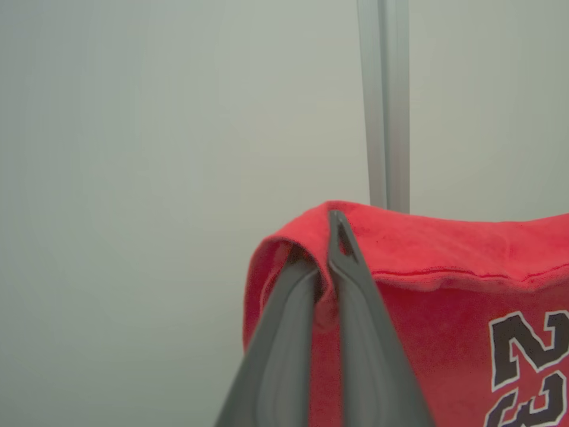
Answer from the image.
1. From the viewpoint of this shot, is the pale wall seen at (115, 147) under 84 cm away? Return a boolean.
true
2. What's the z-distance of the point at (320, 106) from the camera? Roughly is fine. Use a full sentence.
By my estimate, the point at (320, 106) is 37 cm from the camera.
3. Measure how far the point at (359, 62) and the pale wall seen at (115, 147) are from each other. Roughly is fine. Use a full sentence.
In the real scene, the point at (359, 62) and the pale wall seen at (115, 147) are separated by 32 cm, point to point.
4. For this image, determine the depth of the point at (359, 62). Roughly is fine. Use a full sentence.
Along the camera's viewing axis, the point at (359, 62) is 36 cm out.
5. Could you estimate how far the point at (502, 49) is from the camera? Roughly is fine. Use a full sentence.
The point at (502, 49) is at a depth of 39 cm.
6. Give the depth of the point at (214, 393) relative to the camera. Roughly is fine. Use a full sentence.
In this image, the depth of the point at (214, 393) is roughly 48 cm.
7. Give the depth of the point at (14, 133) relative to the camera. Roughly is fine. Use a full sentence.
Relative to the camera, the point at (14, 133) sits at a depth of 32 cm.
